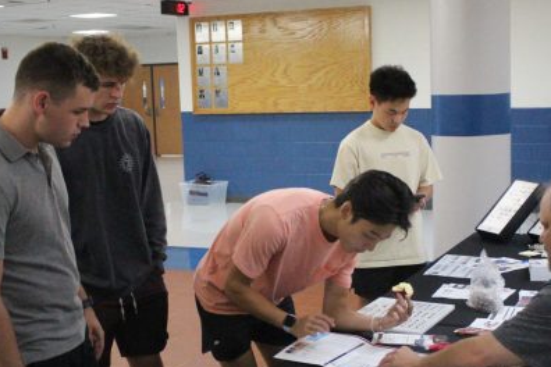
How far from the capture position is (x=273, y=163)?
9.76 metres

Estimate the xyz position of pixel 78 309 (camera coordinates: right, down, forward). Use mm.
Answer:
(-547, 351, 2170)

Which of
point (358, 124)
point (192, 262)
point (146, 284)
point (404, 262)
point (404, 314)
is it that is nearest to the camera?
point (404, 314)

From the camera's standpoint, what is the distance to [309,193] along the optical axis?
2.45 meters

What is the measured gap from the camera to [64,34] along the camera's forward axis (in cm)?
1494

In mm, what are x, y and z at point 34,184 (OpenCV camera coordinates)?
(-617, 3, 2016)

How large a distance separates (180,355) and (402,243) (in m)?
1.56

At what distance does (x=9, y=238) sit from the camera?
1962 millimetres

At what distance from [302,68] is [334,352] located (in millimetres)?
7361

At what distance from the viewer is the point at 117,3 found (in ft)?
32.2

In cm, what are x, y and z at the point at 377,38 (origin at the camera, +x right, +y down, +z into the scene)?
(119, -169, 894)

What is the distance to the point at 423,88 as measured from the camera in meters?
8.83

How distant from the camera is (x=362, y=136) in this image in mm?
3793

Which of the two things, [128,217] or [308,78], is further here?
[308,78]

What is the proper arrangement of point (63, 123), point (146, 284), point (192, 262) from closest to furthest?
point (63, 123) → point (146, 284) → point (192, 262)

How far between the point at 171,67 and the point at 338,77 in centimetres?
688

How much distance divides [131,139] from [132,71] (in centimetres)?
26

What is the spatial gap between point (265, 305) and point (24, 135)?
864mm

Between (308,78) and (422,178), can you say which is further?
(308,78)

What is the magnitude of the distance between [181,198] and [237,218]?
809cm

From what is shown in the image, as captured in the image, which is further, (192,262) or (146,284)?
(192,262)

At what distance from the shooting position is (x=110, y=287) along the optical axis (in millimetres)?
2676

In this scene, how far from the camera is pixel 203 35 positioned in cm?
996
